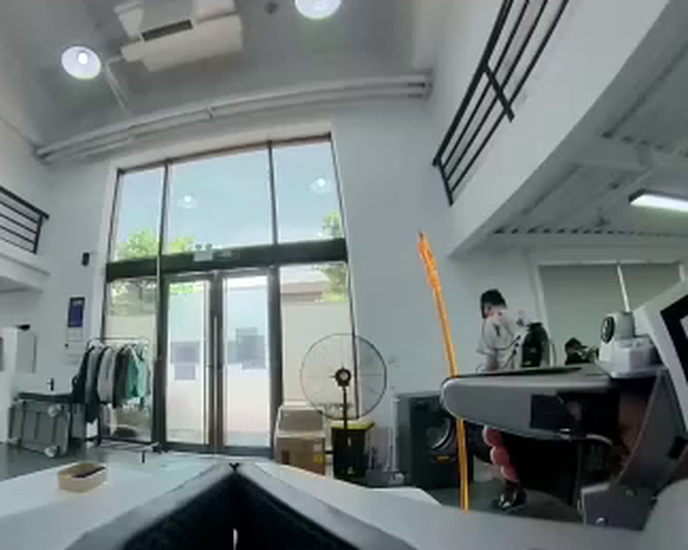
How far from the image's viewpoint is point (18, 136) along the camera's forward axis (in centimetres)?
331.5

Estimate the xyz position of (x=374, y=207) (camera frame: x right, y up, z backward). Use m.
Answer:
(0.423, 0.898, -4.418)

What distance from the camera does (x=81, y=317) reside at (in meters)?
3.488

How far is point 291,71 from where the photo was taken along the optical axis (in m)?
4.688

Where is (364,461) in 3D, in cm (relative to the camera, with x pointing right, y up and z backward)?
(32.0, -200.4, -326.4)

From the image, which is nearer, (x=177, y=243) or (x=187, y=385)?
(x=187, y=385)

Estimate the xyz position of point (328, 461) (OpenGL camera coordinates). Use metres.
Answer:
(-0.073, -2.073, -3.303)

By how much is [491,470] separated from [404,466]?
0.869m

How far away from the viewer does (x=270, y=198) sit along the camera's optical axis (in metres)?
4.625

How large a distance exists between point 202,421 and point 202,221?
2.911 meters

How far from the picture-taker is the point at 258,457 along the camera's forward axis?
3567mm

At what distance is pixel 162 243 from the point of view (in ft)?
13.993

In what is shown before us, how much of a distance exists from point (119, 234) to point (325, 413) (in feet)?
13.591

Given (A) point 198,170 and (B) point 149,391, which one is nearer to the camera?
(B) point 149,391

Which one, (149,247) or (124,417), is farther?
(149,247)

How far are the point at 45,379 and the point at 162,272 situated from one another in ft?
8.105

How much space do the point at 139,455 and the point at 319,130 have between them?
5377mm

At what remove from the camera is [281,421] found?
3.277 meters

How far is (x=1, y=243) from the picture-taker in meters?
2.674

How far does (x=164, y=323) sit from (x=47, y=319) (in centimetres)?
197.2

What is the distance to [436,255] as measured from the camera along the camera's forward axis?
428.0 cm
